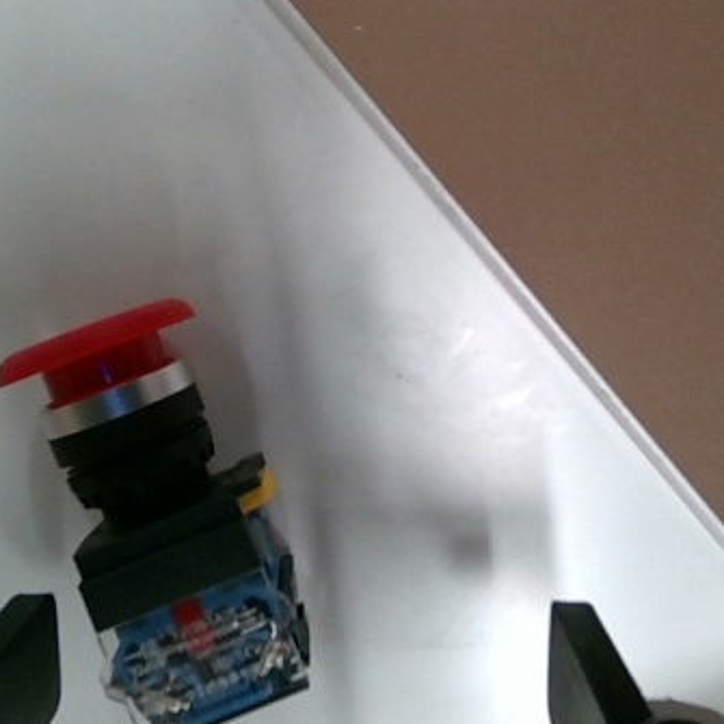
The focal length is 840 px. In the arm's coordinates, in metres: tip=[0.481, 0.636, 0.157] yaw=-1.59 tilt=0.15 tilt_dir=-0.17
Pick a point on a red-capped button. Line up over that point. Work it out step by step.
Red-capped button: pixel (104, 355)
Where the gripper would land: (312, 612)
Gap right in the image: about -0.038 m
Gap up in the image: about 0.053 m
Image right, in the arm's axes = (cos(yaw), sin(yaw)) = (cos(-1.59), sin(-1.59)) = (-0.019, -1.000)
Image up, in the arm's axes = (-sin(yaw), cos(yaw)) = (1.000, -0.019)
Move = gap right * image right + gap up * image up = -0.038 * (-0.019, -1.000) + 0.053 * (1.000, -0.019) = (0.054, 0.037) m
Target = tip + move = (0.481, 0.636) + (0.054, 0.037) = (0.535, 0.673) m
Distance to move = sqrt(0.054^2 + 0.037^2) = 0.065 m
Lined up before the move (within 0.02 m)? 0.065 >= 0.02, so no
